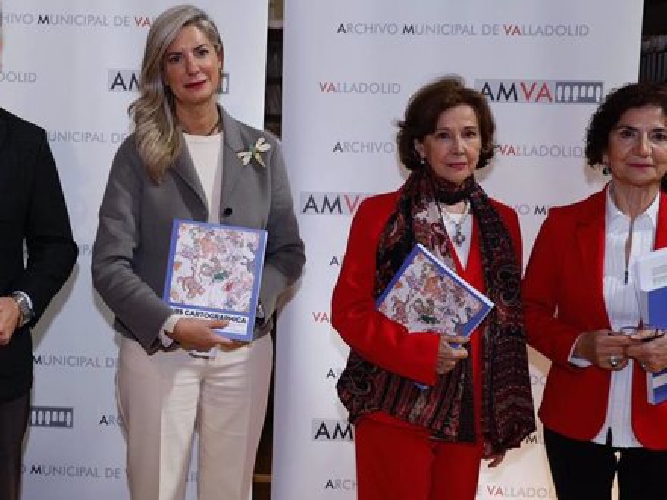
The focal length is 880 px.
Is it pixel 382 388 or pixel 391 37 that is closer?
pixel 382 388

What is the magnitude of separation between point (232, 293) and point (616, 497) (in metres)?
1.76

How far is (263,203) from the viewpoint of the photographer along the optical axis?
2484 millimetres

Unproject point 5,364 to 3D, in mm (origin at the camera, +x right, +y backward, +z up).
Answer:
(-838, -2188, -293)

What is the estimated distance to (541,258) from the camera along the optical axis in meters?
2.42

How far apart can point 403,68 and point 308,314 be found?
94 cm

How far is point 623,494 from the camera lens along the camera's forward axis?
234cm

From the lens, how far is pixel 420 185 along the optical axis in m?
2.37

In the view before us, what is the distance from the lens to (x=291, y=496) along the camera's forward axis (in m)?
3.25

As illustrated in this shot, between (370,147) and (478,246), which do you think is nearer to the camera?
(478,246)

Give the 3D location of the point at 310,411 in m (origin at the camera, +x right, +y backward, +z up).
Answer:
(-0.09, -3.23, -0.59)

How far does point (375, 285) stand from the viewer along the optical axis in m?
2.36

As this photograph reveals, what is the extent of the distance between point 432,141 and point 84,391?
165 cm

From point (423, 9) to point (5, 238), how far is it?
5.53 feet

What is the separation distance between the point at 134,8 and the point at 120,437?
1548 millimetres

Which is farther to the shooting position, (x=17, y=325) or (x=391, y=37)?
(x=391, y=37)

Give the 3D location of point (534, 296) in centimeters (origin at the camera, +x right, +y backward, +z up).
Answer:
(54, -243, -13)

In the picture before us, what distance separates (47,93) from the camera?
3.07 m

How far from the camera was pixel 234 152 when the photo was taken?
2474mm

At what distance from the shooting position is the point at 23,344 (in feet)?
7.44

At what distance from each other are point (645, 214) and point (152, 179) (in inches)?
51.8
